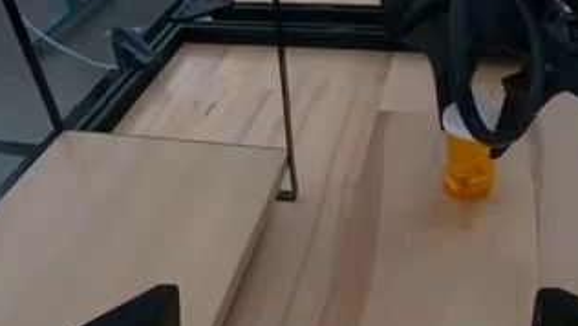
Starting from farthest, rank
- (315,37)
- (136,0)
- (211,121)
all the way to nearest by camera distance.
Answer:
1. (136,0)
2. (315,37)
3. (211,121)

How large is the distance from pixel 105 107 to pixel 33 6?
2893mm

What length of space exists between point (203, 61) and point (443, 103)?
0.325 m

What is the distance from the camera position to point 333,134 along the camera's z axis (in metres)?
0.547

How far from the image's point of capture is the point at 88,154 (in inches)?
18.68

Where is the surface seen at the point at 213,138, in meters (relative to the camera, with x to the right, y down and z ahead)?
(-0.070, -0.022, 0.559)

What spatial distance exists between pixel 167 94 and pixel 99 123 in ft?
0.301

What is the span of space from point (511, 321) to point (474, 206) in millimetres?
110

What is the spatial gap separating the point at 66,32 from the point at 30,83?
510 mm

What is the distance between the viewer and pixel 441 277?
400 mm

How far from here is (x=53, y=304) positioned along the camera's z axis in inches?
13.96

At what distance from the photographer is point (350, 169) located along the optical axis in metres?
0.503

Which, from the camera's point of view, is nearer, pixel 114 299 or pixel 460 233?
pixel 114 299

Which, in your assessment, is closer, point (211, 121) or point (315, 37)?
point (211, 121)

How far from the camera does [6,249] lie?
0.395 meters

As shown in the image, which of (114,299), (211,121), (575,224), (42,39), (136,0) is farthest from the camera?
(136,0)

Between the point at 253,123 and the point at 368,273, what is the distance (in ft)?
0.723

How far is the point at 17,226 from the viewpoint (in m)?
0.414

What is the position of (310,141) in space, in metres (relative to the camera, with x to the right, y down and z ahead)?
(0.020, -0.018, 0.540)

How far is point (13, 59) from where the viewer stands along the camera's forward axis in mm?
2677

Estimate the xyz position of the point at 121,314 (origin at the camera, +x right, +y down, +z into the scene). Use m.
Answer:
(-0.025, 0.023, 0.090)

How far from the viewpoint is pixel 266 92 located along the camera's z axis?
2.031ft

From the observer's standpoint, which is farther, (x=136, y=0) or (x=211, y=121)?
(x=136, y=0)
